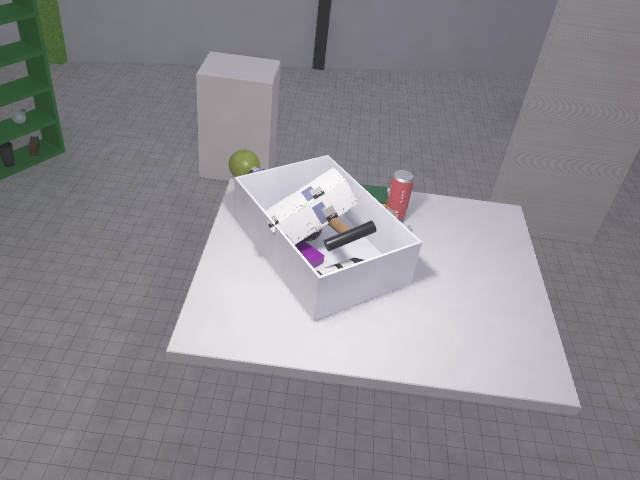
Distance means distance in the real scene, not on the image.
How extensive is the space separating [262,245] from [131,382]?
0.86m

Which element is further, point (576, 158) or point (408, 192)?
point (576, 158)

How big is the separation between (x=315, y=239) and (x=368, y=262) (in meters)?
0.21

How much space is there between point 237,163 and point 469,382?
2.617 ft

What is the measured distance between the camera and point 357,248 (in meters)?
1.43

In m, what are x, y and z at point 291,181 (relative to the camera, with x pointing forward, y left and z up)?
(1.497, 0.071, 0.146)

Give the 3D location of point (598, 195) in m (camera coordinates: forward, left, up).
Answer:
(2.581, -1.200, 0.192)

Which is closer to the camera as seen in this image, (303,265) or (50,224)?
(303,265)

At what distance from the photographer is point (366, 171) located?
3045 millimetres

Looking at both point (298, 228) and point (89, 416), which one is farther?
point (89, 416)

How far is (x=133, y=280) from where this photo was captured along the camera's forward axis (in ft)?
7.48

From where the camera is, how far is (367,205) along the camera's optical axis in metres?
1.42

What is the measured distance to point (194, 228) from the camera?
8.389 ft

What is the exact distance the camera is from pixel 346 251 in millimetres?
1413

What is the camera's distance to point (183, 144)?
10.071 ft

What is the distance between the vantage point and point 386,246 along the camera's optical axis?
4.569ft

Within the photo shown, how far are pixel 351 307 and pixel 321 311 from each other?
78 millimetres

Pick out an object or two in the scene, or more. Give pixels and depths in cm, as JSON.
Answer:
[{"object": "hammer", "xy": [347, 233], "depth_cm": 123.5}]
